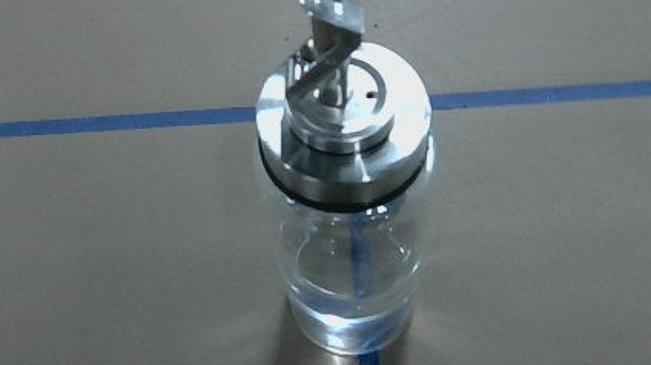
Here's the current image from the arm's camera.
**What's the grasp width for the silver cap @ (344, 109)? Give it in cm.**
5.2cm

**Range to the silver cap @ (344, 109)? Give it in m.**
0.199m

